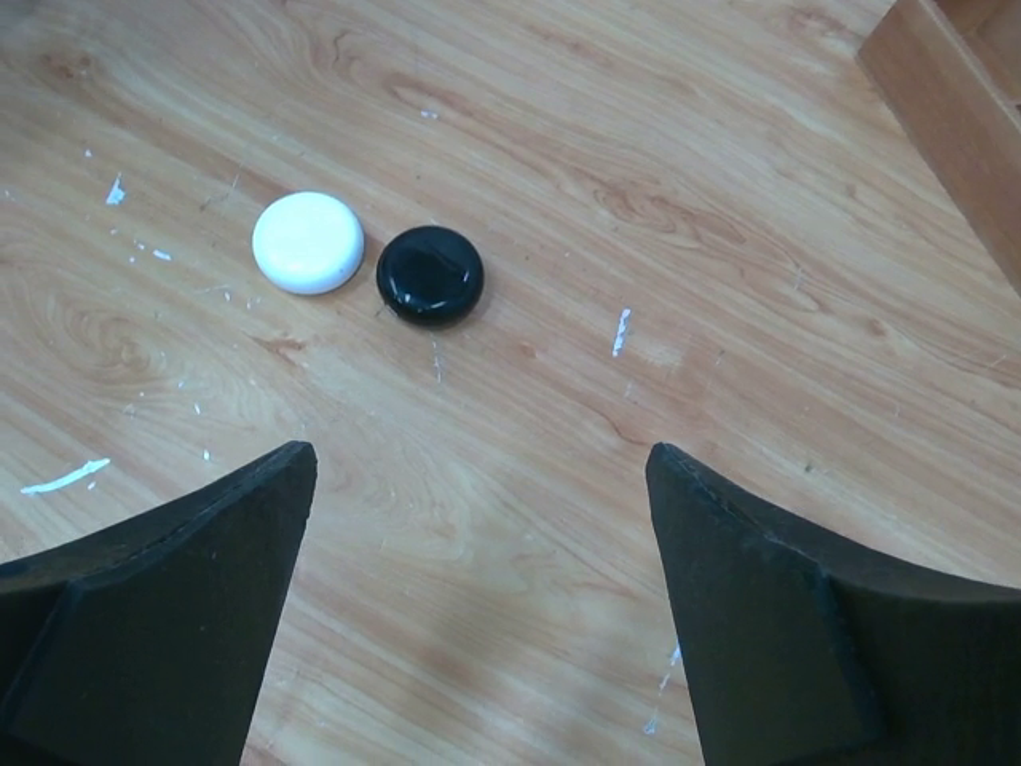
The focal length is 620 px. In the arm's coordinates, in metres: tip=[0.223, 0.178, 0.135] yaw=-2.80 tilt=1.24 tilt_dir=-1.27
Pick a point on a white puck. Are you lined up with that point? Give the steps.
White puck: at (307, 238)
Going straight down, the gripper lands at: (460, 529)
Error right in the picture: about -0.073 m
Error up in the picture: about 0.124 m
Picture right, in the arm's axes = (cos(yaw), sin(yaw)) = (cos(-2.80), sin(-2.80)) = (-0.942, -0.335)
Picture up, in the arm's axes = (-sin(yaw), cos(yaw)) = (0.335, -0.942)
Move = error right * picture right + error up * picture up = -0.073 * (-0.942, -0.335) + 0.124 * (0.335, -0.942) = (0.110, -0.092) m
Target = tip + move = (0.223, 0.178) + (0.110, -0.092) = (0.333, 0.086) m
Distance to move = sqrt(0.110^2 + (-0.092)^2) = 0.143 m
Lined up (within 0.02 m)? 0.143 >= 0.02, so no
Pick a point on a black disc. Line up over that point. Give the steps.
Black disc: at (431, 275)
Going straight down, the gripper lands at: (460, 529)
Error right in the picture: about -0.017 m
Error up in the picture: about 0.108 m
Picture right, in the arm's axes = (cos(yaw), sin(yaw)) = (cos(-2.80), sin(-2.80)) = (-0.942, -0.335)
Picture up, in the arm's axes = (-sin(yaw), cos(yaw)) = (0.335, -0.942)
Move = error right * picture right + error up * picture up = -0.017 * (-0.942, -0.335) + 0.108 * (0.335, -0.942) = (0.052, -0.096) m
Target = tip + move = (0.223, 0.178) + (0.052, -0.096) = (0.275, 0.082) m
Distance to move = sqrt(0.052^2 + (-0.096)^2) = 0.109 m
Lined up before the move (within 0.02 m)? 0.109 >= 0.02, so no
